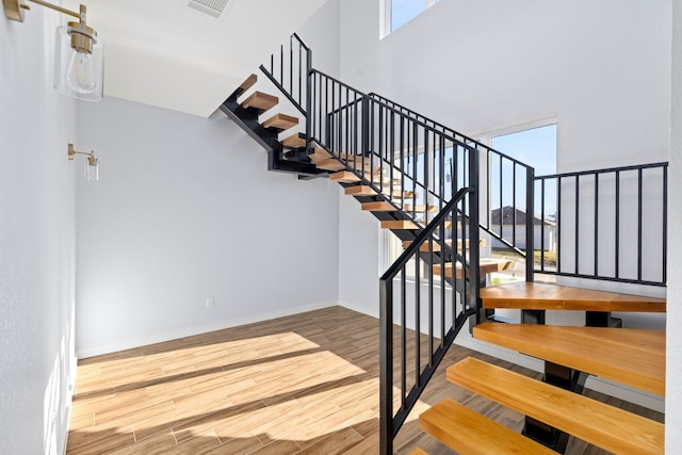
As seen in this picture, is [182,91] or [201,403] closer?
[201,403]

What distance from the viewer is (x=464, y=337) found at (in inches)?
146

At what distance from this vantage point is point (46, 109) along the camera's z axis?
1.39 meters

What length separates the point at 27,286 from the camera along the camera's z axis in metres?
1.00

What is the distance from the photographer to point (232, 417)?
7.76 feet

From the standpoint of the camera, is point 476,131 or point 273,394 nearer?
point 273,394

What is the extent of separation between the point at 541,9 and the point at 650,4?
840mm

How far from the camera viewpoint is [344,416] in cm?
237

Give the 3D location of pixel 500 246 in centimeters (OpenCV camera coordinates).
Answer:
(164, 20, 338)

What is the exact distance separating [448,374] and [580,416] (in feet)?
1.99

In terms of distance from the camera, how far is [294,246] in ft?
16.2

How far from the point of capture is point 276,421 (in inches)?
91.0

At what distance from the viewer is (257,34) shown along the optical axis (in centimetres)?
225

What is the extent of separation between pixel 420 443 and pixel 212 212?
3.34 metres

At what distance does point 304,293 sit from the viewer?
5.02 metres

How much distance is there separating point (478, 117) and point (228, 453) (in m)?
3.68

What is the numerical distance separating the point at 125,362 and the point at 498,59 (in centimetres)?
483

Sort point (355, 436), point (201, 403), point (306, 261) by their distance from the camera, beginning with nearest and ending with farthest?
point (355, 436), point (201, 403), point (306, 261)

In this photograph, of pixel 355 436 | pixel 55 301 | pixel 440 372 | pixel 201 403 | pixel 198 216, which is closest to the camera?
pixel 55 301

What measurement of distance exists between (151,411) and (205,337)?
150 cm

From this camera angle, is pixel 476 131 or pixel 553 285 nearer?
pixel 553 285

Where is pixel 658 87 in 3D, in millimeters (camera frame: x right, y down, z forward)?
(2328, -1025, 2408)

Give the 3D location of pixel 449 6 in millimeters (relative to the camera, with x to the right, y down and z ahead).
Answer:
(1258, -2565, 3814)
